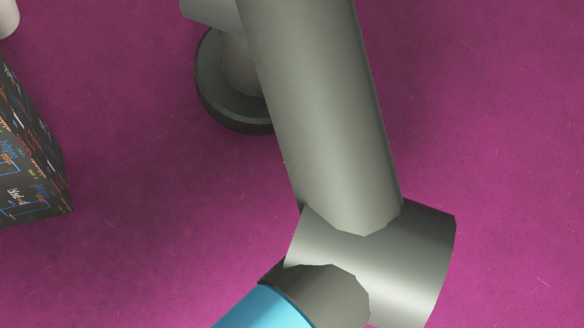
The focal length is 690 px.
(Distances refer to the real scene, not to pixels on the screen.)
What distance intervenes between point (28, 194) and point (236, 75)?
0.649 ft

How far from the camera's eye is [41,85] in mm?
658

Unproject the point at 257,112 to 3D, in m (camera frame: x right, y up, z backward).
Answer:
(-0.031, 0.046, -0.627)

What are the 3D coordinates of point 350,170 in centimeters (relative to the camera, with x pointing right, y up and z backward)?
(3.7, -0.4, -43.0)

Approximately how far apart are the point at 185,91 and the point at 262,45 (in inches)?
10.50

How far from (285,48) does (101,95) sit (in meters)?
0.31

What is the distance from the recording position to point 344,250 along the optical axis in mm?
442

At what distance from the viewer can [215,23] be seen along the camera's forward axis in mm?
520

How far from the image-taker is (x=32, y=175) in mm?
520

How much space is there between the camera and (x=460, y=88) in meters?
0.69

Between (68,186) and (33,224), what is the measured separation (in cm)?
4.4

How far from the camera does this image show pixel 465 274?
2.050 feet

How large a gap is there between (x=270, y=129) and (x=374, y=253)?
23.0 centimetres

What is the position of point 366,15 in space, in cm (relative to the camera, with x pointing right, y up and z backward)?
(7.7, 15.2, -71.3)

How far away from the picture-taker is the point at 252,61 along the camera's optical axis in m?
0.57

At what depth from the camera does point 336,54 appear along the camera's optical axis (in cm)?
41.1

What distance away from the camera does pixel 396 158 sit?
66.0 centimetres
